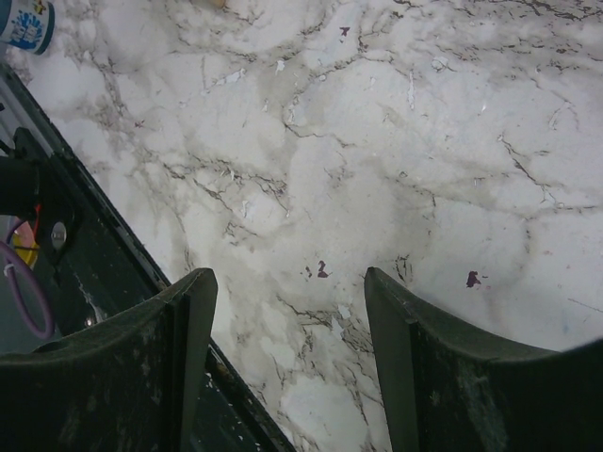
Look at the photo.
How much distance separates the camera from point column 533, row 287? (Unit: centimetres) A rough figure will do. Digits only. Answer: 15
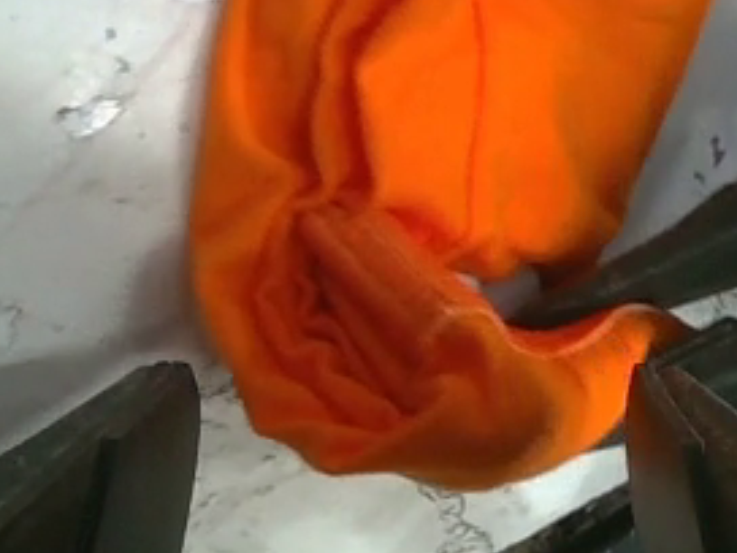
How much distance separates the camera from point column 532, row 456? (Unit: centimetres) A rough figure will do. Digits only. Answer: 15
